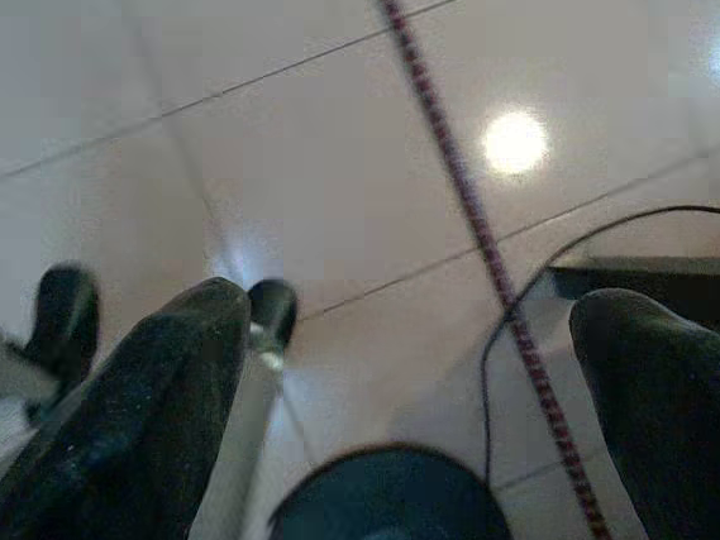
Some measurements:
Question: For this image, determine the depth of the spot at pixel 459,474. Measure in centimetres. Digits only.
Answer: 64.5

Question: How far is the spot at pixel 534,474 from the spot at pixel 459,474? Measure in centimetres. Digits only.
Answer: 10.1

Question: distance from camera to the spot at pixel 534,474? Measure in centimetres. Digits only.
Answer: 65.6

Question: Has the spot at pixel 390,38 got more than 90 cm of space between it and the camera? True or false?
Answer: False.

